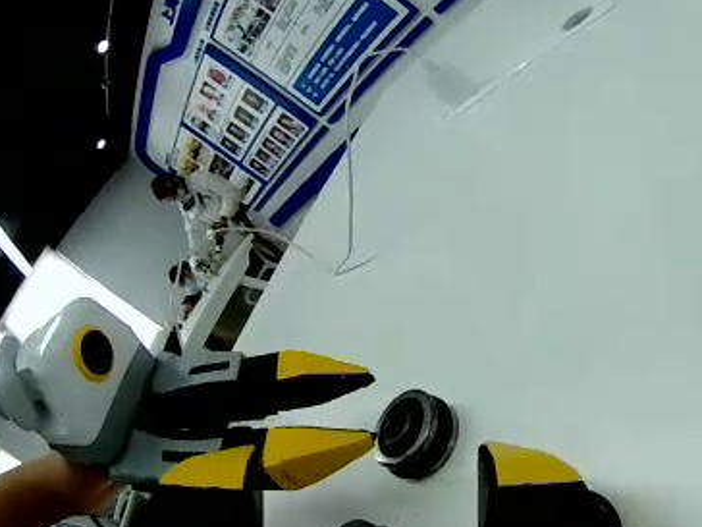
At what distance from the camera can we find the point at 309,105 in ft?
9.191

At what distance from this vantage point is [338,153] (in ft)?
10.098

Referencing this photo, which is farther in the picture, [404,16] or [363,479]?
[404,16]

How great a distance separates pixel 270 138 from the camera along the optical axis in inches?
126.88

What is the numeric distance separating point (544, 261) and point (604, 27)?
9.82 inches

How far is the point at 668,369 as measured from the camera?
0.103 metres

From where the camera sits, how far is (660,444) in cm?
9.1

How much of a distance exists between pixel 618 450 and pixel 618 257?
0.280 feet

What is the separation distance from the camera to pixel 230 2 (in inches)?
87.61

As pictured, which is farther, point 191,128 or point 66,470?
point 191,128

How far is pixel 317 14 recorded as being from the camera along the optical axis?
2.140 meters

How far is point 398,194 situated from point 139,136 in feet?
14.139

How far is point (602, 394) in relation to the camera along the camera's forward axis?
12.2 centimetres

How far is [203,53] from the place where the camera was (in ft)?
8.744

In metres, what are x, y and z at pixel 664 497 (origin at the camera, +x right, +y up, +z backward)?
(0.091, -0.070, -0.079)

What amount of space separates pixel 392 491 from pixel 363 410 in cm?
7.5

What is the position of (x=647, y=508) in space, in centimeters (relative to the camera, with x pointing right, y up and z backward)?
(8.8, -7.5, -8.1)

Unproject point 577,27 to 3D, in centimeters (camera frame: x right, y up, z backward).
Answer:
(22.0, 23.2, -30.6)

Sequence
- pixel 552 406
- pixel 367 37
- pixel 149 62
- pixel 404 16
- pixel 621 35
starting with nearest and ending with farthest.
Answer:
pixel 552 406 < pixel 621 35 < pixel 404 16 < pixel 367 37 < pixel 149 62

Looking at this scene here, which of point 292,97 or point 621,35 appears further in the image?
point 292,97

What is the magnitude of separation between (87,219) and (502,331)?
15.464 feet

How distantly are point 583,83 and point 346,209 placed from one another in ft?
1.421

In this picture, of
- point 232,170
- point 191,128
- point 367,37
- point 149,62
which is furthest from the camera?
point 232,170
